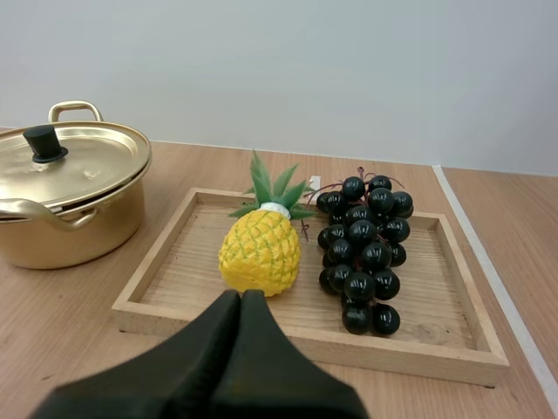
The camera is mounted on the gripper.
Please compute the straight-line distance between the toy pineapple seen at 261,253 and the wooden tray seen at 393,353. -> Roughly 107 millimeters.
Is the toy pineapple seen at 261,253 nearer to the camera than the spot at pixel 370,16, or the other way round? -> The toy pineapple seen at 261,253 is in front.
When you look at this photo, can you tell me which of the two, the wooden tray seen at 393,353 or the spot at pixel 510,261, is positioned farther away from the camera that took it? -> The farther one is the spot at pixel 510,261.
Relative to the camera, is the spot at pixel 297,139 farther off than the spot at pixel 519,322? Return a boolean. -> true
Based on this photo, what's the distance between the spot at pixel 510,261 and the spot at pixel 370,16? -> About 297 millimeters, straight-line.
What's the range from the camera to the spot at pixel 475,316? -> Maybe 239 millimeters.
